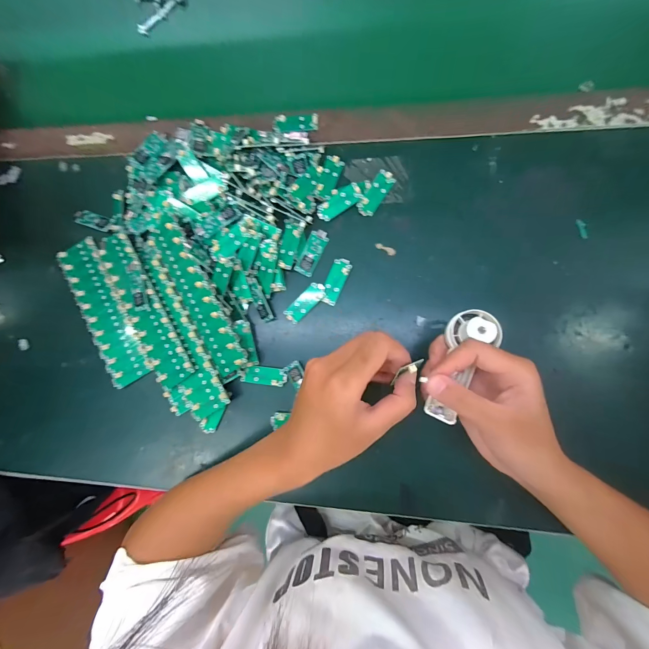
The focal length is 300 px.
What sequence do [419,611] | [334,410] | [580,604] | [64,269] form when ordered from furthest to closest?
[64,269] > [580,604] > [419,611] > [334,410]

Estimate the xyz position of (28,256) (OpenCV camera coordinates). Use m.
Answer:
(-0.400, -0.092, 0.411)

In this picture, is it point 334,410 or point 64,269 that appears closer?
point 334,410

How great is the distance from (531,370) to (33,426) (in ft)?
1.914

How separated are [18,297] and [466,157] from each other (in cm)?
57.7

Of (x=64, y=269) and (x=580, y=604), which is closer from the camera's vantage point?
(x=580, y=604)

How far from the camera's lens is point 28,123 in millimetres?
498

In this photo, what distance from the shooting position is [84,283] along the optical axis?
0.370 metres

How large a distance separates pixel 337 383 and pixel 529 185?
0.292 meters

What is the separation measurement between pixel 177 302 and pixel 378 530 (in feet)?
1.142

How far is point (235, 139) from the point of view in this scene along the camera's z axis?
0.344 meters

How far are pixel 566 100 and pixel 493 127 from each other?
7.9 cm

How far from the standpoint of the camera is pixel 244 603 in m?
0.260

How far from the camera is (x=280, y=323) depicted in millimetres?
339

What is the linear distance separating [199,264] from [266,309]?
86 mm

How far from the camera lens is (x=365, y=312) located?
0.328 m

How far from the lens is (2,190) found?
0.395 m

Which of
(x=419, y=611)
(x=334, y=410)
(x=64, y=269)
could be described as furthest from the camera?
(x=64, y=269)

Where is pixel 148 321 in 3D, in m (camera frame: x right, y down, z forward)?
(-0.199, -0.003, 0.344)

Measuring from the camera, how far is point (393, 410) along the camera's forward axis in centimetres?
22.2

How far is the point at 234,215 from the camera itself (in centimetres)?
33.8

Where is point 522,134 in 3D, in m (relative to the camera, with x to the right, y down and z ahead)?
(0.205, -0.197, 0.315)

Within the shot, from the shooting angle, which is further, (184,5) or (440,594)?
(184,5)
